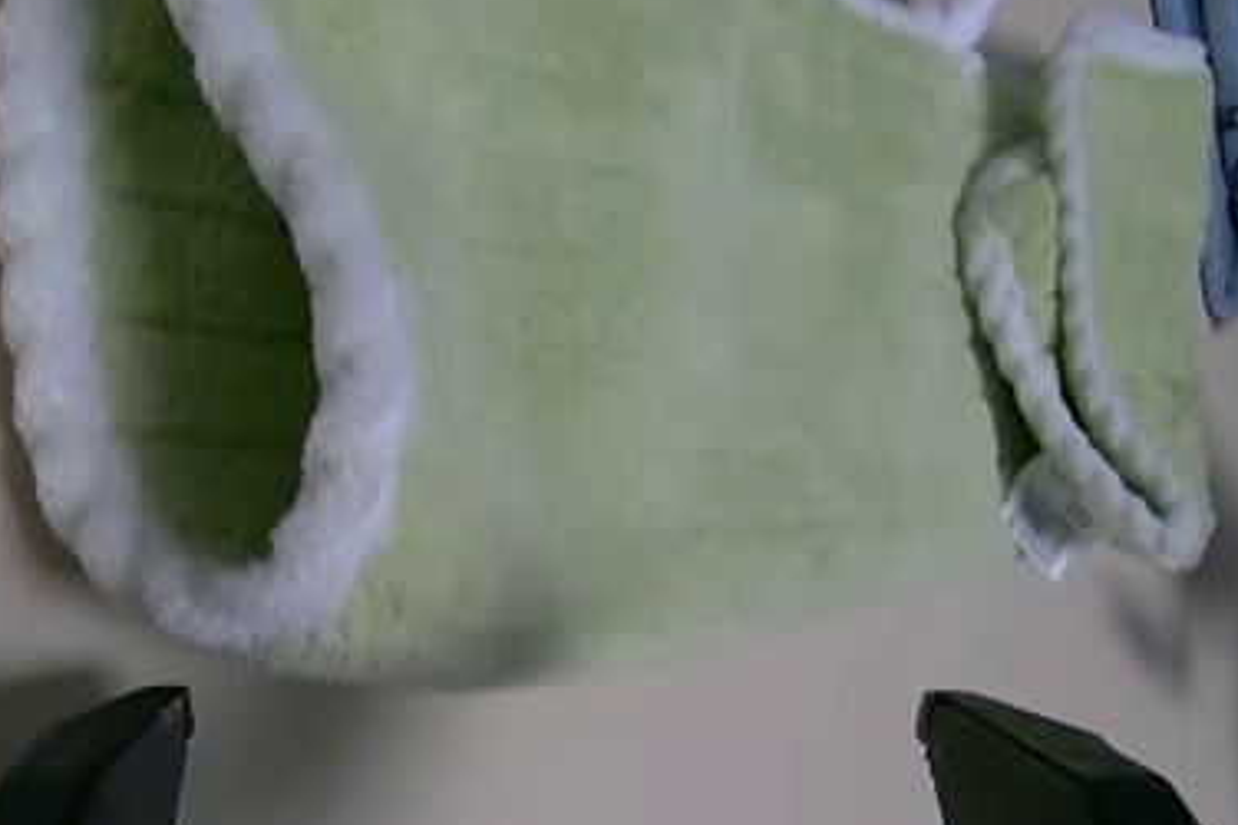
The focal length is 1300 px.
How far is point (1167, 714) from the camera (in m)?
0.457
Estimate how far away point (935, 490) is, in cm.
25.0
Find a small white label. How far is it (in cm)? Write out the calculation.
Position in the image: (1044, 506)
Edge pixels: (1020, 543), (1079, 485)
Size in the image = sqrt((1079 - 1020)^2 + (543 - 485)^2) = 83 px
True size: about 1.7 cm
Distance from the camera = focal length * true size / size in the image = 1300 * 1.7 / 83 = 26.6 cm
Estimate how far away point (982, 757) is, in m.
0.111
